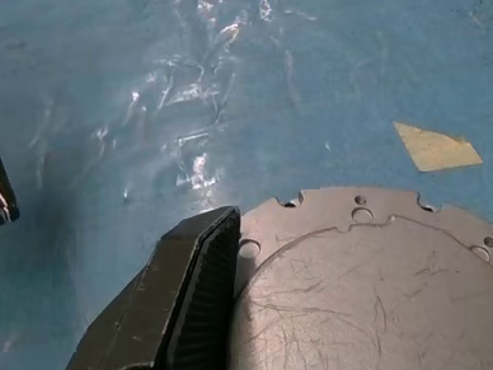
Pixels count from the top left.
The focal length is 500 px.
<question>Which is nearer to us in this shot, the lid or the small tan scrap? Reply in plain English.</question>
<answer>It looks like the lid is nearer.</answer>
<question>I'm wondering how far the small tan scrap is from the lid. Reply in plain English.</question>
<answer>My estimate is 12.4 cm.</answer>
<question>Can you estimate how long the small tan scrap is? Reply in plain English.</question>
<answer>It measures roughly 2.9 cm.</answer>
